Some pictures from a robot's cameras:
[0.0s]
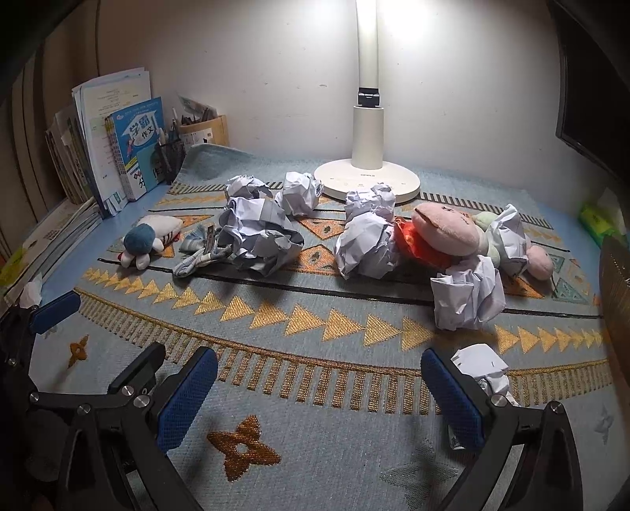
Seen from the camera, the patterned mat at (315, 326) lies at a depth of 16.4 cm.
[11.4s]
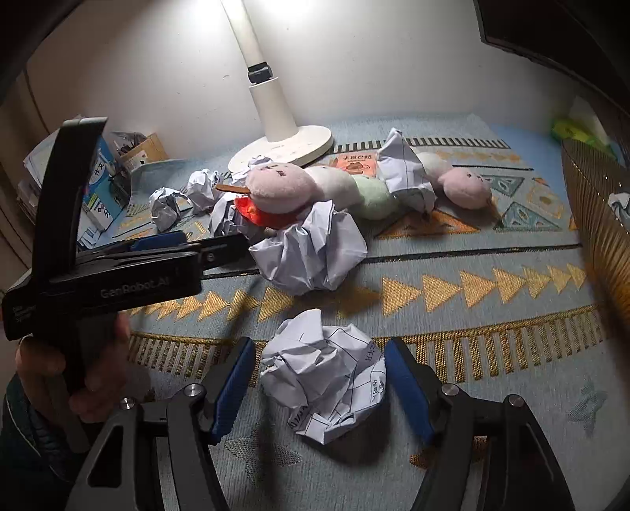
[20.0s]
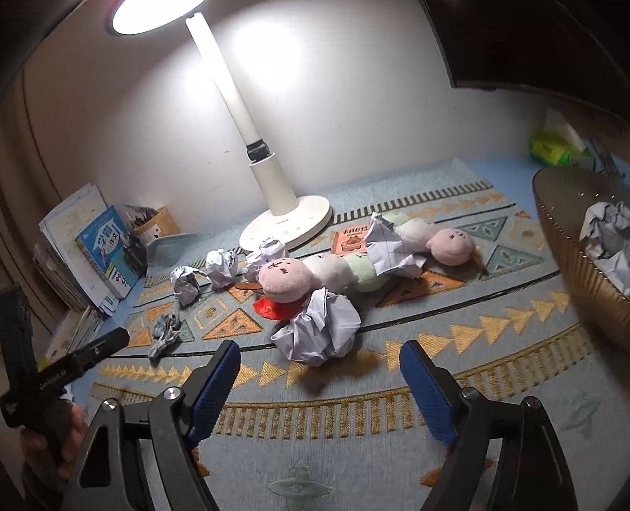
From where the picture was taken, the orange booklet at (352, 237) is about 25.8 cm away.
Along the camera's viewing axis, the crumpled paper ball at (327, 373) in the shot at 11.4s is 9.1 cm out.
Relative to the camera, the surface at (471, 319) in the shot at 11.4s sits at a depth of 11.7 cm.
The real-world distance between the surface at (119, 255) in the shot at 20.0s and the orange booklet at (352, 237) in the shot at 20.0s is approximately 57.3 cm.
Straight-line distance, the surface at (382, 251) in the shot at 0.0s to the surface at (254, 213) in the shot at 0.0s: 10.4 cm.
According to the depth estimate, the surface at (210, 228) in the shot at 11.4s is 17.7 cm from the camera.
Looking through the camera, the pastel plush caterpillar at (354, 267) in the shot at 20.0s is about 20.0 cm away.
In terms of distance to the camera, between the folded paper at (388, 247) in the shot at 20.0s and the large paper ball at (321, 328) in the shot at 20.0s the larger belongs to the folded paper.
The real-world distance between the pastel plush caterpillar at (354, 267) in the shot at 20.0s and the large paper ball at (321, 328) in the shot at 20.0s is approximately 6.7 cm.
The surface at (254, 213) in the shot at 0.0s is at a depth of 18.5 cm.
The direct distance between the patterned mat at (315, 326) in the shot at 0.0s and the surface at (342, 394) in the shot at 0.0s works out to 5.1 cm.
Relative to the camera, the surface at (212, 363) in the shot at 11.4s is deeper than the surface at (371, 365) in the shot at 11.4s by 3.7 cm.
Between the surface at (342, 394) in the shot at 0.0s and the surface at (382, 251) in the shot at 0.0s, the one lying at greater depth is the surface at (382, 251) in the shot at 0.0s.
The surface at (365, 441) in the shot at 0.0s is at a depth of 10.7 cm.
